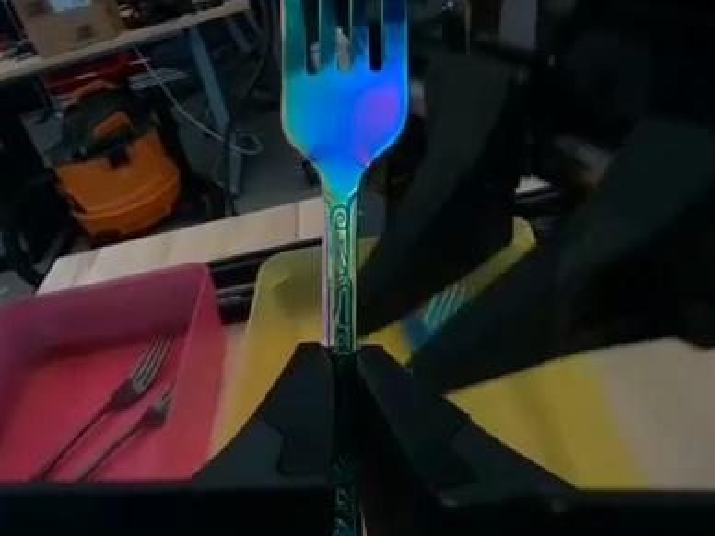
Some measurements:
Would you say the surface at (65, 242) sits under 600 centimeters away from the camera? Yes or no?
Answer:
yes
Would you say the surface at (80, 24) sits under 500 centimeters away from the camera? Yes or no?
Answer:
yes
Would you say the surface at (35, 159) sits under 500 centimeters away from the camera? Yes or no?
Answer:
yes
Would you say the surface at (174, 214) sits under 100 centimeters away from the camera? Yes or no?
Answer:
no
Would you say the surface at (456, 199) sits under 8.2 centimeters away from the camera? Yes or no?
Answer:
no
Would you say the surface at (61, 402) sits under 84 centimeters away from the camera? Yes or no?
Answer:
yes
